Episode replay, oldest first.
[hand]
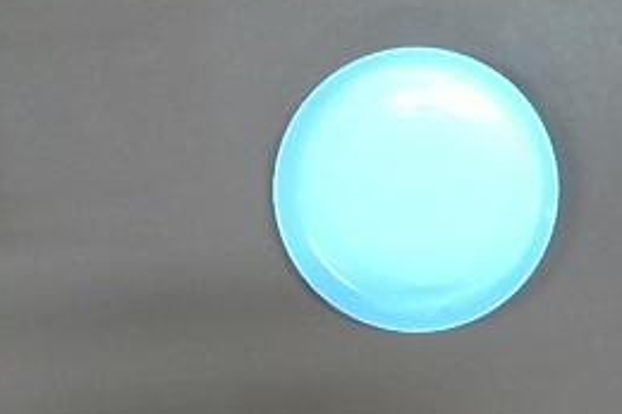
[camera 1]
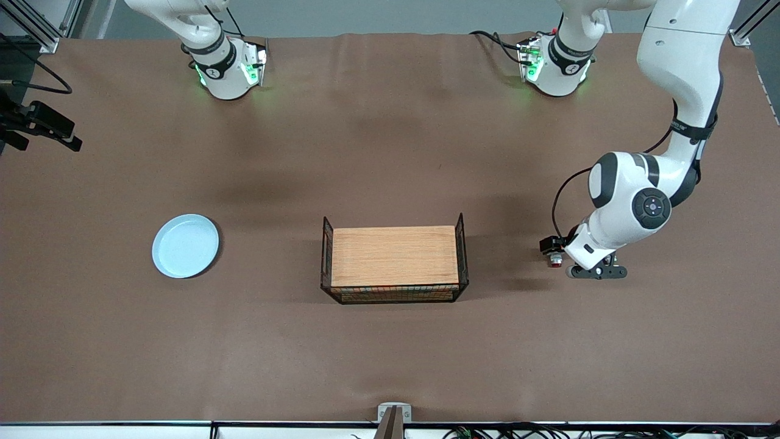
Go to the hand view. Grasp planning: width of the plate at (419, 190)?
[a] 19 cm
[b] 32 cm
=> a
